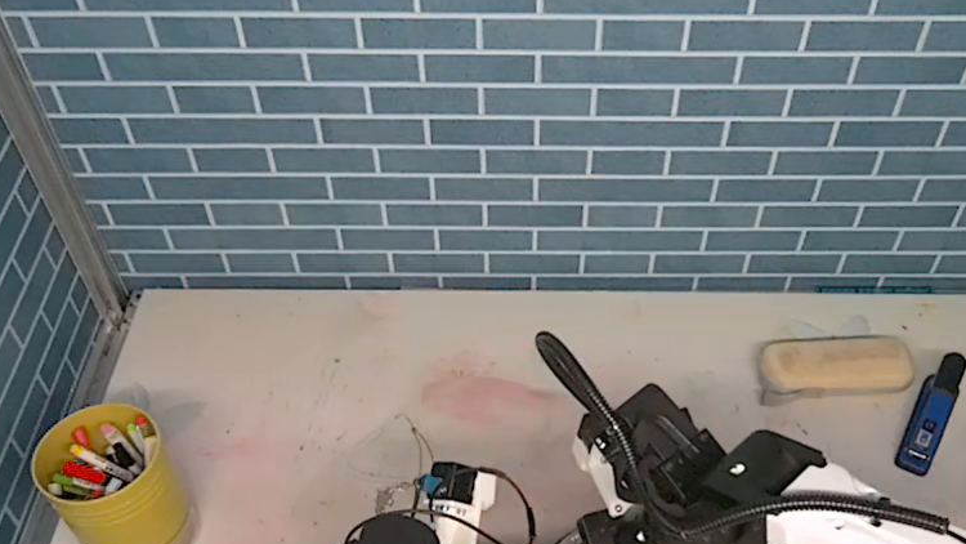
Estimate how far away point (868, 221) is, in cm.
119.2
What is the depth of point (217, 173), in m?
1.121
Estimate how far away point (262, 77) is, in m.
1.027
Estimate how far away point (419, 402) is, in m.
1.128
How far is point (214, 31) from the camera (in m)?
0.988
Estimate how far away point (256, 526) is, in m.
1.022
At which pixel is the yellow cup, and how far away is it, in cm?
(141, 527), 90.4 cm
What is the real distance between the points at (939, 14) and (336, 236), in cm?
73.2
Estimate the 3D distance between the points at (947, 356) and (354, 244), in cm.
73.6
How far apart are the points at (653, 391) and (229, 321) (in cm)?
72.9
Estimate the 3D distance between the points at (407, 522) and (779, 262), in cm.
74.8
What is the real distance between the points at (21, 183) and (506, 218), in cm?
55.5
